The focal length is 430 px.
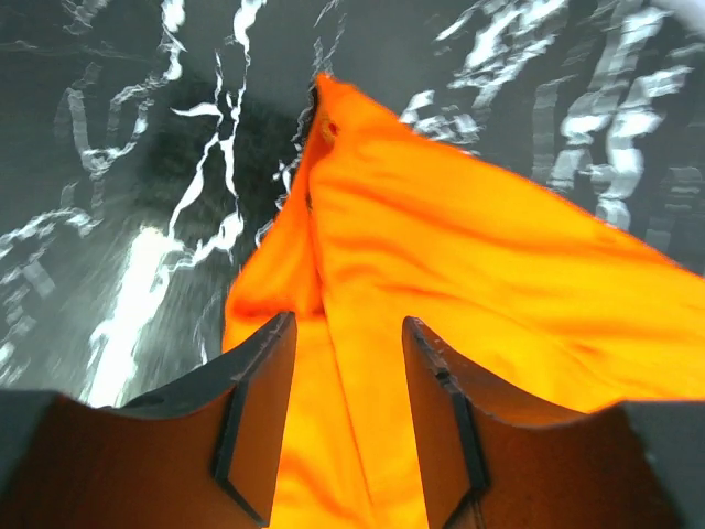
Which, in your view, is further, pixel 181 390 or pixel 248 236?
pixel 248 236

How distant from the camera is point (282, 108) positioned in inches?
9.23

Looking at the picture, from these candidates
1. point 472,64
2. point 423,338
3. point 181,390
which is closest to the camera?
point 181,390

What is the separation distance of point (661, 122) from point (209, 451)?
0.37m

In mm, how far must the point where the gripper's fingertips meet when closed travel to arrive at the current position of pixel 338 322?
105

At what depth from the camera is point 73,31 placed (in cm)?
20.2

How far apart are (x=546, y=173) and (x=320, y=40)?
0.17 meters

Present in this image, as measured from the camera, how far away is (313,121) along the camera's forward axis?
240mm

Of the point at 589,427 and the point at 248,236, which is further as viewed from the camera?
the point at 248,236

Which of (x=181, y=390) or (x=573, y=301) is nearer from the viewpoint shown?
(x=181, y=390)

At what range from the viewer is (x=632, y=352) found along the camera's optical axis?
33.1 cm

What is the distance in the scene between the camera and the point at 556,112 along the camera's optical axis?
28.1 centimetres

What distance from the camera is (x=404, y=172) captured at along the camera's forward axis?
239 mm

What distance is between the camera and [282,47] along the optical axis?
228 mm

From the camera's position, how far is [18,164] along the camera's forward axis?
20.6 cm

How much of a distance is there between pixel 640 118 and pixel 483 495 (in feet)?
1.08

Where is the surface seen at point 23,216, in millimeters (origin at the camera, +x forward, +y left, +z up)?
(211, 164, 26)

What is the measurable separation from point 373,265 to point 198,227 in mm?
100

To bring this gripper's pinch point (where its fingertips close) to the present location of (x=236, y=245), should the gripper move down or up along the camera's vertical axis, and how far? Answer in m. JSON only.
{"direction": "up", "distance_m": 0.032}

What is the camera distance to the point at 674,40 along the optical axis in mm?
295

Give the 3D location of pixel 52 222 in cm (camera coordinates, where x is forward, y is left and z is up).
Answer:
(21.5, 15.3, 2.4)

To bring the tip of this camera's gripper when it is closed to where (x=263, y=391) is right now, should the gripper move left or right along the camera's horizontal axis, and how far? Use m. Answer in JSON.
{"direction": "left", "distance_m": 0.020}

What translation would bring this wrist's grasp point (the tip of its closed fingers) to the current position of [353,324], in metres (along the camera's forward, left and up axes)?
(0.108, -0.001, -0.014)

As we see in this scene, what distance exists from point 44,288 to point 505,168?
276 millimetres

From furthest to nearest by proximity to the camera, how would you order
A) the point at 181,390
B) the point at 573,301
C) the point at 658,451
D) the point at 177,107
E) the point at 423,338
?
the point at 573,301 → the point at 177,107 → the point at 423,338 → the point at 181,390 → the point at 658,451

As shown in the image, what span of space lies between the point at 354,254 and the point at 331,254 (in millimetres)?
13

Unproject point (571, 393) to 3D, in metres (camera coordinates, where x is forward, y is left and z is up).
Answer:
(0.323, -0.165, -0.095)
